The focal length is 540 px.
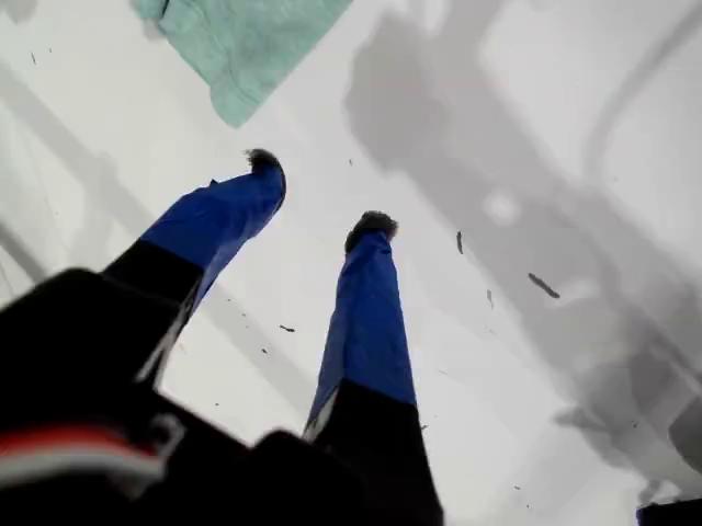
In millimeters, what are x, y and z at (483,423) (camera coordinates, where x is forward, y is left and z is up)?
(283, -71, -84)

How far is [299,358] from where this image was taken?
1.112 feet

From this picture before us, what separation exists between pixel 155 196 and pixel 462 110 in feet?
0.693

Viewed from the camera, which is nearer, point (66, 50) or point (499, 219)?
point (499, 219)

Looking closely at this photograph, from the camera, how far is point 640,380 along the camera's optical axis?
0.230 m

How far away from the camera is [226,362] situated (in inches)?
14.99

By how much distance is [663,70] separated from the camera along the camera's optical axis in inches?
7.00

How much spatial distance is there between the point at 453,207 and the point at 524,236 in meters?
0.033

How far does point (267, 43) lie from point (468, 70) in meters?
0.096

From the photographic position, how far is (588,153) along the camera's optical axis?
20.1cm

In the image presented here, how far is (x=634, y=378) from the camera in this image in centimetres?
23.1

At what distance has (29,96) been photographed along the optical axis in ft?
1.194

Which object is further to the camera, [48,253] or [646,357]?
[48,253]

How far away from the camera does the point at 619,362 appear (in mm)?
231

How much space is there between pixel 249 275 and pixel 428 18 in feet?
0.602

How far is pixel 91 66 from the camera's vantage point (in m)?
0.319

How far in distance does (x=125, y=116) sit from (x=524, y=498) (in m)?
0.314

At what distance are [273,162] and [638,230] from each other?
0.563ft

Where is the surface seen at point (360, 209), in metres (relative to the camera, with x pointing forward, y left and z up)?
(0.266, -0.006, 0.027)

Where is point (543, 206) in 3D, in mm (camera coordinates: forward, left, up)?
(218, -79, 23)
